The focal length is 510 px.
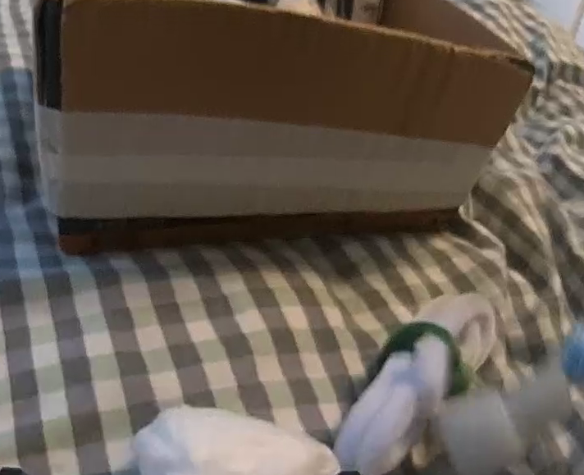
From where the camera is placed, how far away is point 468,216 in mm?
289

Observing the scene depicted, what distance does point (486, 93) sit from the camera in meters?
0.217

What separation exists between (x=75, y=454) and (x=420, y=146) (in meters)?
0.187

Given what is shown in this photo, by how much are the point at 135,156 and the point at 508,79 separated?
170 mm

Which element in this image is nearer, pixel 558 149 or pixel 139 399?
pixel 139 399

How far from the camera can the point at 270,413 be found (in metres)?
0.160

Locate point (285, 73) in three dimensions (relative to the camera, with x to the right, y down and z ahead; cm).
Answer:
(0.0, -5.8, 17.2)

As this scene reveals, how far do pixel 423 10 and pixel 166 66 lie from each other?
0.207 metres

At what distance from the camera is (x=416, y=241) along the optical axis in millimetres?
263

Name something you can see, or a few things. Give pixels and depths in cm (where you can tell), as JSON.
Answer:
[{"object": "green band", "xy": [399, 342]}, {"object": "brown box", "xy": [261, 110], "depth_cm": 17.9}]

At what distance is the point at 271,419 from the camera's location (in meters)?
0.158

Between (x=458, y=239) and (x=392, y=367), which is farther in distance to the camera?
(x=458, y=239)

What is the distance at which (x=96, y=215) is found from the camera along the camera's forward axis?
187 mm

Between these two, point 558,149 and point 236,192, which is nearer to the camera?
point 236,192

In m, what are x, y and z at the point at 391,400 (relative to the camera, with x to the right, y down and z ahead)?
(0.033, 0.049, 0.152)

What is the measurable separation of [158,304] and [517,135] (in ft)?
1.105

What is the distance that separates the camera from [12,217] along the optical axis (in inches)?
7.99

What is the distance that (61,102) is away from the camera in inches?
5.91
